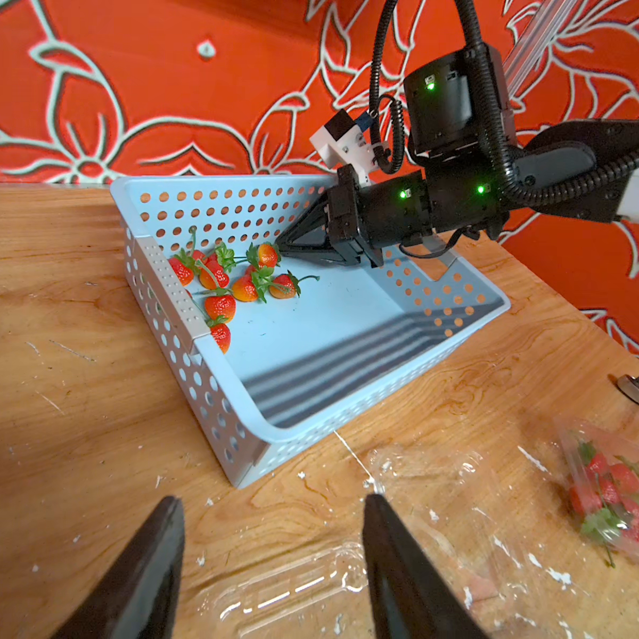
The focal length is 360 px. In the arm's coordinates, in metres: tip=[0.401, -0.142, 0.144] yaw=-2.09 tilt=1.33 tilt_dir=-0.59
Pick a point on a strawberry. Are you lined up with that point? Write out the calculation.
Strawberry: pixel (286, 285)
Where the gripper would land if lowered vertically: (196, 617)
Offset right in the image ≈ 0.048 m
Offset up in the image ≈ 0.243 m
Image right, in the arm's axes = (cos(yaw), sin(yaw)) = (cos(-2.09), sin(-2.09)) = (-0.496, -0.868)
Image up, in the arm's axes = (-sin(yaw), cos(yaw)) = (0.868, -0.496)
Move = offset right × image right + offset up × image up = 0.048 × (-0.496, -0.868) + 0.243 × (0.868, -0.496) = (0.187, -0.162) m
New position = tip + move = (0.401, -0.142) + (0.187, -0.162) = (0.588, -0.304) m
Length of the move = √(0.187² + (-0.162)²) = 0.247 m
Lined up (within 0.02 m)? 0.247 ≥ 0.02, so no
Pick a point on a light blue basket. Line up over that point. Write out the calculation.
Light blue basket: pixel (329, 349)
Where the gripper would land if lowered vertically: (196, 617)
Offset right in the image ≈ 0.091 m
Offset up in the image ≈ 0.185 m
Image right, in the arm's axes = (cos(yaw), sin(yaw)) = (cos(-2.09), sin(-2.09)) = (-0.496, -0.868)
Image up, in the arm's axes = (-sin(yaw), cos(yaw)) = (0.868, -0.496)
Move = offset right × image right + offset up × image up = 0.091 × (-0.496, -0.868) + 0.185 × (0.868, -0.496) = (0.115, -0.171) m
New position = tip + move = (0.401, -0.142) + (0.115, -0.171) = (0.516, -0.313) m
Length of the move = √(0.115² + (-0.171)²) = 0.206 m
Lined up to begin with (within 0.02 m)? 0.206 ≥ 0.02, so no
